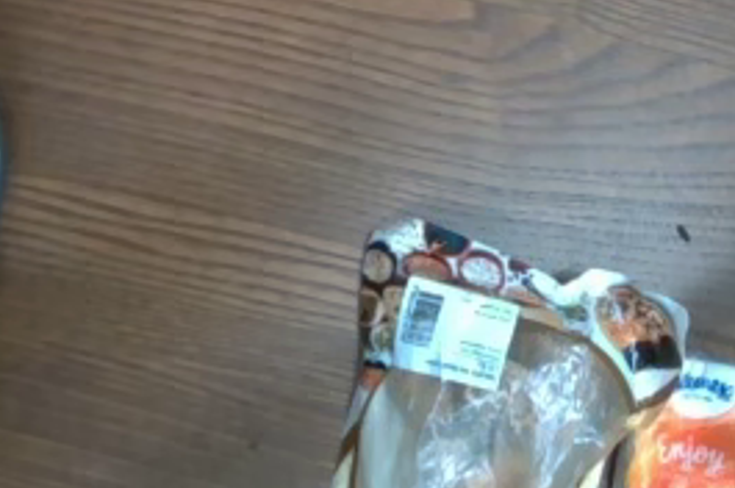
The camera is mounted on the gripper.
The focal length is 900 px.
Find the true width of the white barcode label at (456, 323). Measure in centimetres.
4.6 cm
